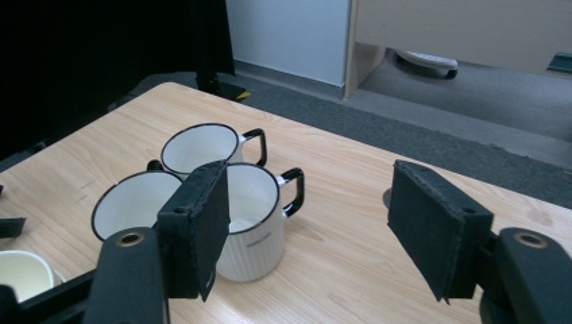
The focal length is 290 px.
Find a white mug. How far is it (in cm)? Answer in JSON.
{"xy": [252, 250], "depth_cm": 26.6}
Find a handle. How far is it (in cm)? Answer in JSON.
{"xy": [248, 135], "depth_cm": 36.0}
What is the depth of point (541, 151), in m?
1.244
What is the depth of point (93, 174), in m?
0.445
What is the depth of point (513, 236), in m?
0.063
